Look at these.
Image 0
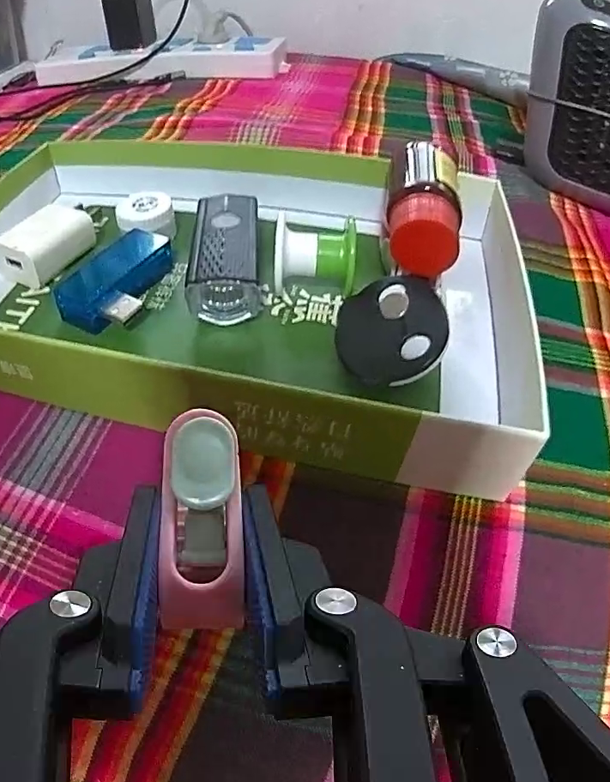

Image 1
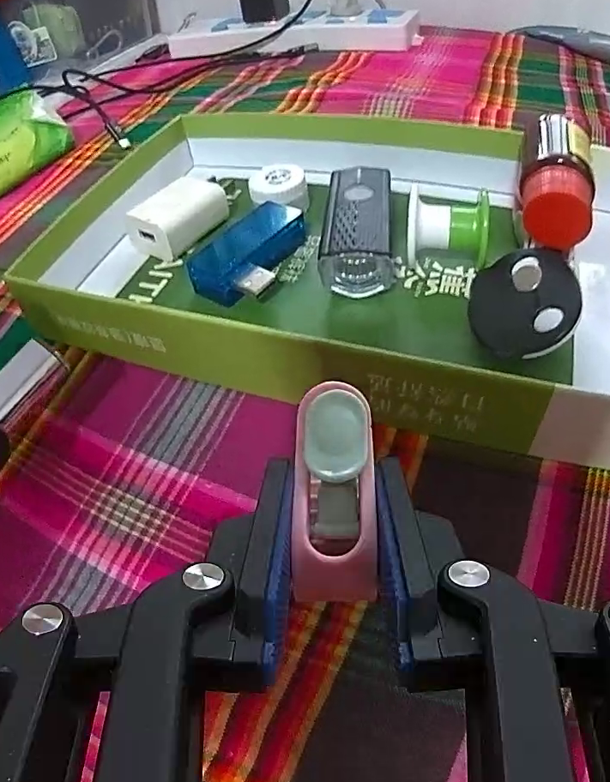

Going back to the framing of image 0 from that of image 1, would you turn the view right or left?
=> right
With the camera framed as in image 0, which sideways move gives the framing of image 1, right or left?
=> left
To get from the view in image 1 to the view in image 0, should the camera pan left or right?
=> right
